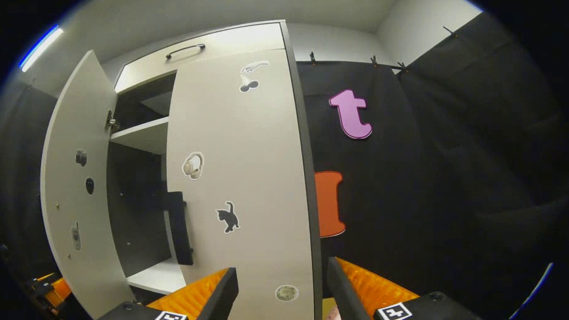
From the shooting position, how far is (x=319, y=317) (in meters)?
0.307

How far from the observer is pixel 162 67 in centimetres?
41.5

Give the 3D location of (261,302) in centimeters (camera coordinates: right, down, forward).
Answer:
(-4.3, 32.4, 30.0)

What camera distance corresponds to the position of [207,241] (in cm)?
32.0

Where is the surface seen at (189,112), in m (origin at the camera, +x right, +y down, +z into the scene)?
(-0.195, -0.117, 0.372)

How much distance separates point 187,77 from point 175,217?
356 millimetres

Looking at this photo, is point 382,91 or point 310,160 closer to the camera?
point 310,160

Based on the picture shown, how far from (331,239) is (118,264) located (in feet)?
2.665

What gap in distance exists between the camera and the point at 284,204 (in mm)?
335

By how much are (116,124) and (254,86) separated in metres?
0.419

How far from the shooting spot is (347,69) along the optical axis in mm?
963

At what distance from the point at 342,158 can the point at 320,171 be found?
0.396 ft

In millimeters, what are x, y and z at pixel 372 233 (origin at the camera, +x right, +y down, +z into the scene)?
(406, 368, 781)

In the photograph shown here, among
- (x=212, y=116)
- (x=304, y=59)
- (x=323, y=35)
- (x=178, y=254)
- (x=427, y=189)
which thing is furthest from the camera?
(x=323, y=35)

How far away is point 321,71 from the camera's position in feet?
3.115

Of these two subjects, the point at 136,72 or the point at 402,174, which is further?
the point at 402,174

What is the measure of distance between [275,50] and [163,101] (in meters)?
0.422

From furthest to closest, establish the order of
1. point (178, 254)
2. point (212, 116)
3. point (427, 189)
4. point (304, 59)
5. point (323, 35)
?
point (323, 35)
point (304, 59)
point (427, 189)
point (212, 116)
point (178, 254)

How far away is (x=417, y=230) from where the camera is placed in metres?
0.755

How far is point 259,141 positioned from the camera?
0.356 m

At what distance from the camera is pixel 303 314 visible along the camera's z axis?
29.8 cm

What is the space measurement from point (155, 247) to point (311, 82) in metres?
1.061
